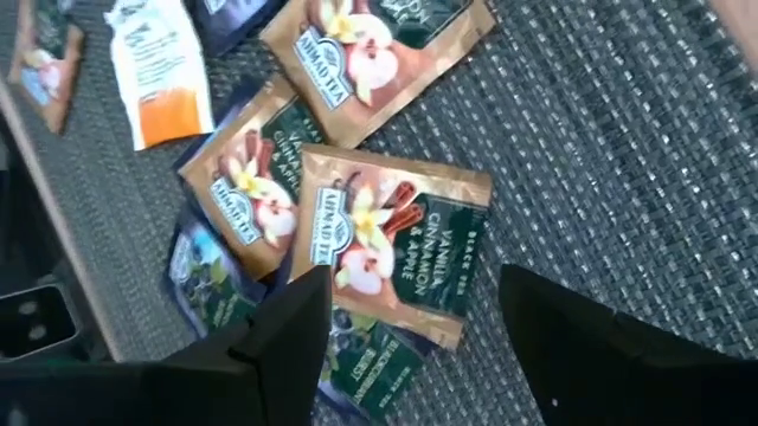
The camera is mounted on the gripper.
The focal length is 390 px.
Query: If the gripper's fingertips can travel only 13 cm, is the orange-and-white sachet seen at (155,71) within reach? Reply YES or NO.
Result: NO
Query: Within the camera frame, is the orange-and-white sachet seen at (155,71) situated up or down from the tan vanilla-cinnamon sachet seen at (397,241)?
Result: Up
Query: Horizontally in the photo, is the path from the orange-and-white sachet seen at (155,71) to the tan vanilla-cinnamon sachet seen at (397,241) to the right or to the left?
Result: Right
